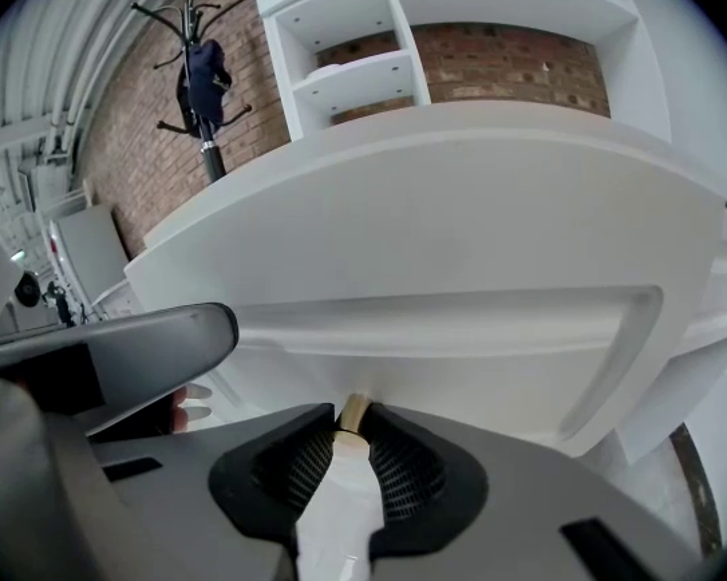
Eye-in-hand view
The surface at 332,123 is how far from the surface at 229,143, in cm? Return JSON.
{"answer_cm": 50.8}
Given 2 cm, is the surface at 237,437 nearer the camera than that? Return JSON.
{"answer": false}
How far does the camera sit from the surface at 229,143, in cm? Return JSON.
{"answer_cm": 68.6}
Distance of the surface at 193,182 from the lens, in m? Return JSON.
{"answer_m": 0.802}
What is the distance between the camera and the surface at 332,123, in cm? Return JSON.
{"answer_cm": 56.3}
